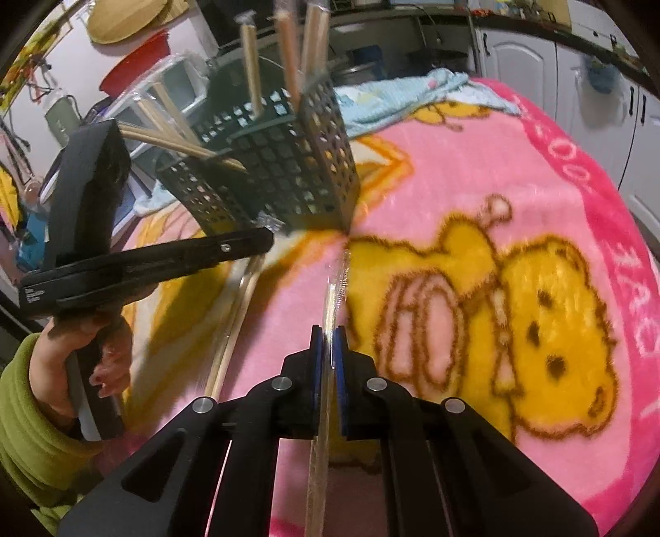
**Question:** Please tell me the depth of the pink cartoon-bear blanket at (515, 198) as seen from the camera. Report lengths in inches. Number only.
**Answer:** 6.6

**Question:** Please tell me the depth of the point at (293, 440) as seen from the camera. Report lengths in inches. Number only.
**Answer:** 5.0

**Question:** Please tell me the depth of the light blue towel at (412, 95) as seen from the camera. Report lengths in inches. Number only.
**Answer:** 12.5

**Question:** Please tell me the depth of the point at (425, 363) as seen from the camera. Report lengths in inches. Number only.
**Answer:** 5.1

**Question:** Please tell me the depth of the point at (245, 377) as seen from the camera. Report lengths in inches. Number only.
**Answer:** 6.3

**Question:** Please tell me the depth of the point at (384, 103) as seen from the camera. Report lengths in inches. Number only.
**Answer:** 12.2

